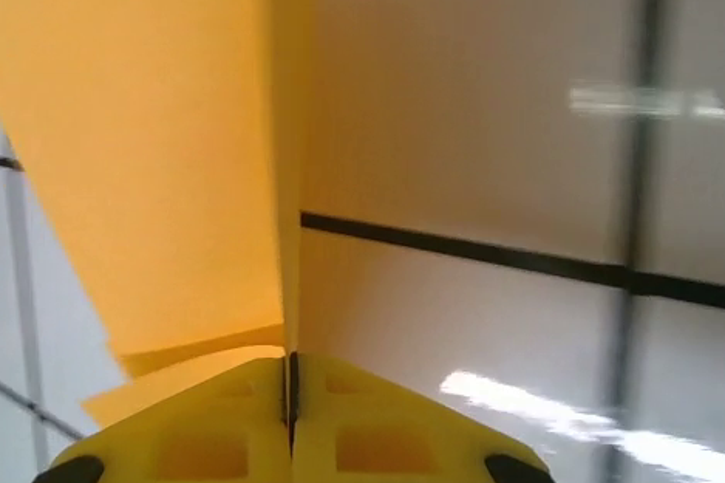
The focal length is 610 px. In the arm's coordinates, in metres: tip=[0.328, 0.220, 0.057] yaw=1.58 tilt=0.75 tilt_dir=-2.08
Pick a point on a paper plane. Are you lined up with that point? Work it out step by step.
Paper plane: at (139, 82)
Spot straight below the gripper: (422, 309)
Offset right in the picture ≈ -0.027 m
Offset up in the picture ≈ 0.047 m
Picture right, in the arm's axes = (cos(yaw), sin(yaw)) = (cos(1.58), sin(1.58)) = (-0.009, 1.000)
Picture up, in the arm's axes = (-sin(yaw), cos(yaw)) = (-1.000, -0.009)
Move = offset right * picture right + offset up * picture up = -0.027 * (-0.009, 1.000) + 0.047 * (-1.000, -0.009) = (-0.047, -0.027) m
New position = tip + move = (0.328, 0.220) + (-0.047, -0.027) = (0.281, 0.193) m
Distance to move = sqrt((-0.047)^2 + (-0.027)^2) = 0.054 m
Lined up (within 0.02 m)? 0.054 >= 0.02, so no
